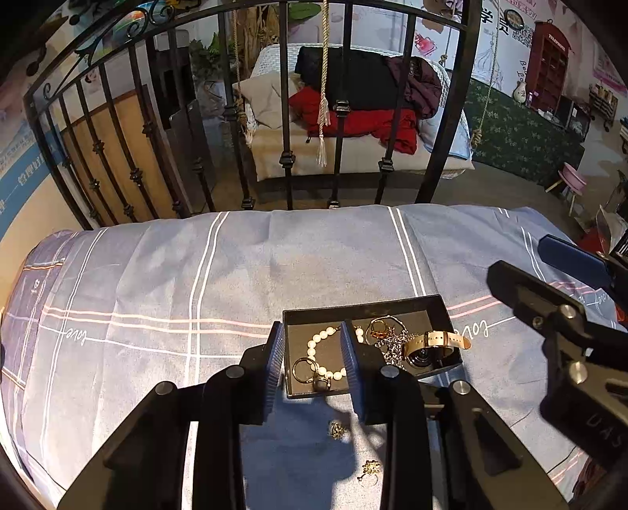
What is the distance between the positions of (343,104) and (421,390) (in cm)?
48.0

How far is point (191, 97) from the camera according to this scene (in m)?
0.85

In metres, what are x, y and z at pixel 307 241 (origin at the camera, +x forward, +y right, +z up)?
(0.361, -0.008, 0.035)

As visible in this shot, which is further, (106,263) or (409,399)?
(106,263)

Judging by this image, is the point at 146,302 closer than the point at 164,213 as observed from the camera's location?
Yes

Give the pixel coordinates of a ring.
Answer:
(303, 370)

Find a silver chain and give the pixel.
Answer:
(394, 346)

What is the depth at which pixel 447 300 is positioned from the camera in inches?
11.91

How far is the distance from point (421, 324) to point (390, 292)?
0.06 m

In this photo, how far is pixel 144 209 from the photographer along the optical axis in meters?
0.62

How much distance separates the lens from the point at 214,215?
0.40 metres

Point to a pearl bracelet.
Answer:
(320, 337)

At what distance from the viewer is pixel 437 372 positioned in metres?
0.23

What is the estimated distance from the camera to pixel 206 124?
144.7 centimetres

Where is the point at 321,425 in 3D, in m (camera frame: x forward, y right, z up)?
(0.217, 0.009, -0.172)

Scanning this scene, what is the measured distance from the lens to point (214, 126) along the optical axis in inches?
57.04

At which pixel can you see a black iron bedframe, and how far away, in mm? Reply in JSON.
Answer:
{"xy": [286, 117], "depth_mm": 421}

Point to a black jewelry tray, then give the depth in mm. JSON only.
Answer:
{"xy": [408, 304], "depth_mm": 278}

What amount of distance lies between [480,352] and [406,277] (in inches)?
6.19

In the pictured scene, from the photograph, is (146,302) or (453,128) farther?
(453,128)

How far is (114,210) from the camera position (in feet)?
2.03

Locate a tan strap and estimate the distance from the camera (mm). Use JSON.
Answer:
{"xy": [436, 343], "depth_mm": 221}

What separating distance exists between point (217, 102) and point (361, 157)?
1.25 meters
